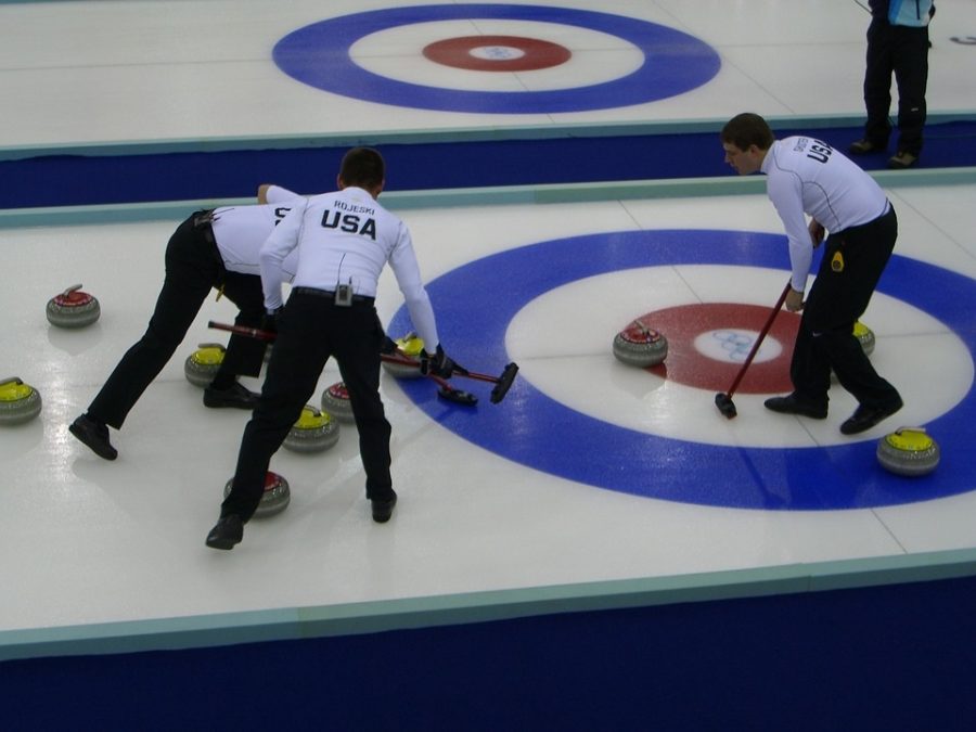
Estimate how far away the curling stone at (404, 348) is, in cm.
1420.3
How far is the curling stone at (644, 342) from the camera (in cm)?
1435.9
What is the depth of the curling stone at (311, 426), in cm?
1271.1
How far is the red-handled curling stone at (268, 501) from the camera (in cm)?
1174.2
